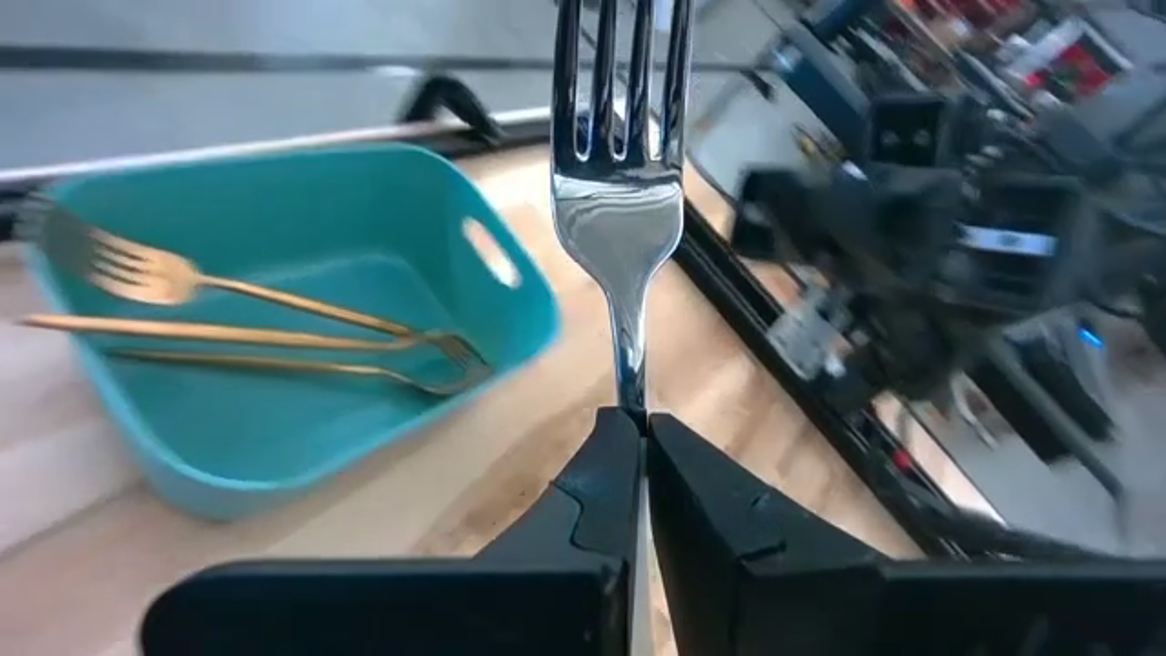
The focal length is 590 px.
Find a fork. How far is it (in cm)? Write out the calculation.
Pixel: (623, 166)
Edges: (552, 207), (682, 213)
Size in pixels = sqrt((682 - 552)^2 + (213 - 207)^2) = 130 px
Physical size: about 2.3 cm
Distance = focal length * physical size / size in pixels = 590 * 2.3 / 130 = 10.4 cm
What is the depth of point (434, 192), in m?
0.35
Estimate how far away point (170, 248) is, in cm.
26.9
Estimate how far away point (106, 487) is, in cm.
24.0
